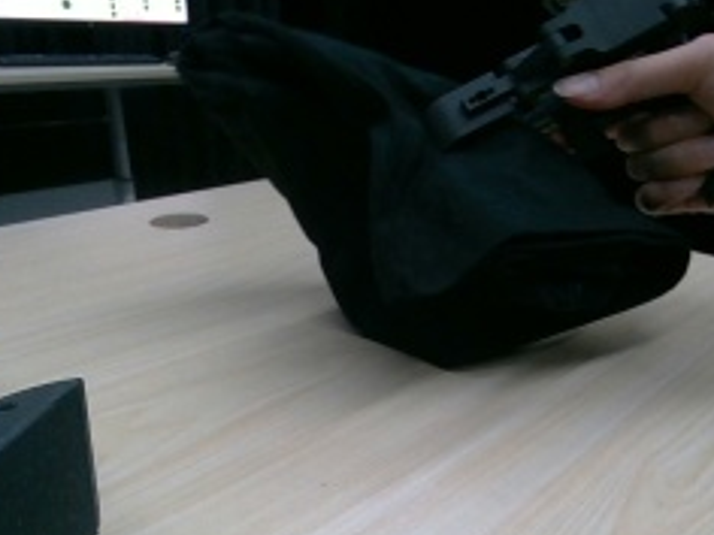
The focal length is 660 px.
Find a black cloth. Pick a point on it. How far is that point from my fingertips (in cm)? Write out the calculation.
Where the fingertips would meet: at (410, 400), depth ≈ 11.4 cm
Black cloth: at (485, 252), depth ≈ 28.0 cm
Forward = object depth - fingertip depth = 28.0 - 11.4 = 16.6 cm
Right of the fingertips ≈ 4.6 cm
Down from the fingertips ≈ -5.2 cm
Total distance = √(forward² + right² + down²) = √(16.6² + 4.6² + (-5.2)²) = 18.0 cm
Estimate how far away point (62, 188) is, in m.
2.04
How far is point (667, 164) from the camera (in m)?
0.31
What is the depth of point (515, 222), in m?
0.28
